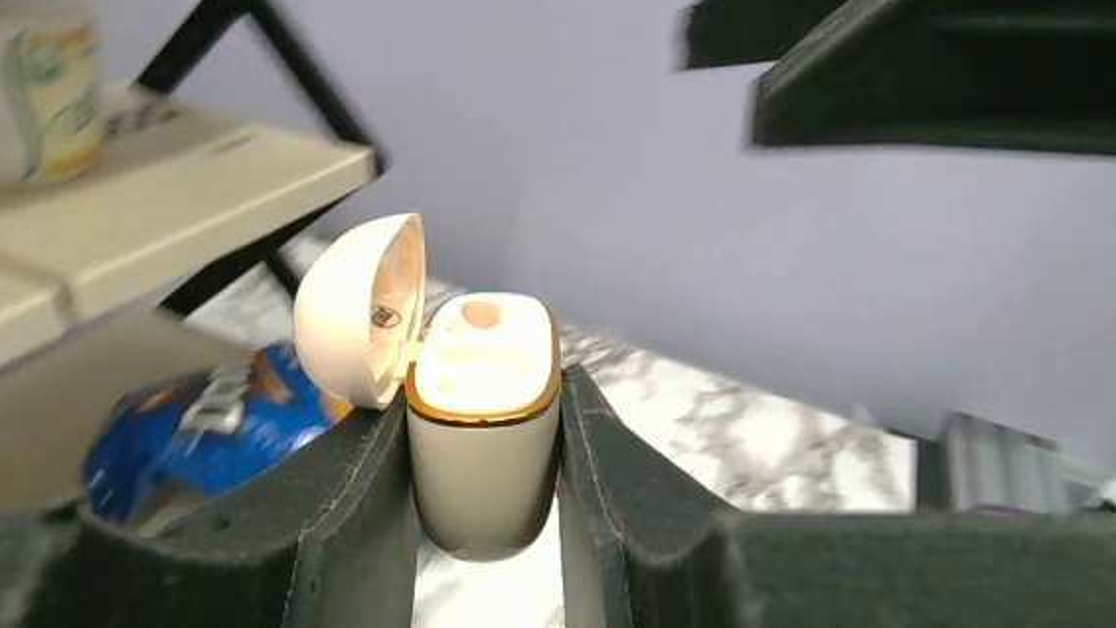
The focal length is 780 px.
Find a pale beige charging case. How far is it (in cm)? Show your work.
Position in the image: (482, 370)
Opposite edges: (347, 233), (550, 505)
Size in pixels = √((550 − 347)² + (505 − 233)²) = 339 px
Real size ≈ 5.0 cm
Depth = focal length × real size / size in pixels = 780 × 5.0 / 339 = 11.5 cm
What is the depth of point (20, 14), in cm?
41.6
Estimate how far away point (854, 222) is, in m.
0.697
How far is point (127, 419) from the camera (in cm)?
46.9
